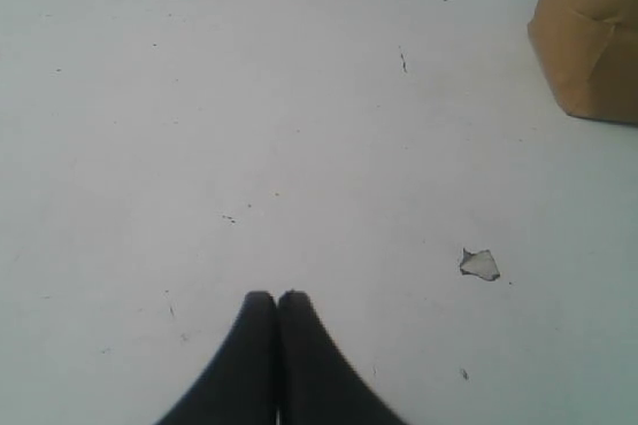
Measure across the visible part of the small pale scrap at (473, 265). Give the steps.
Actual size ~ 1.9 cm
Edge pixels: (460, 265), (496, 265)
Size in pixels = 496 - 460 = 36 px
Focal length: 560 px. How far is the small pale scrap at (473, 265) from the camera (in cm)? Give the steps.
Depth = focal length * actual size / size in pixels = 560 * 1.9 / 36 = 29.6 cm
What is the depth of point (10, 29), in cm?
47.0
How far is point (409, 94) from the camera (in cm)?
42.1
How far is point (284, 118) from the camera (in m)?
0.393
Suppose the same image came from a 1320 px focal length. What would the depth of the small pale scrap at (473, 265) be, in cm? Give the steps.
Depth = focal length * actual size / size in pixels = 1320 * 1.9 / 36 = 69.7 cm
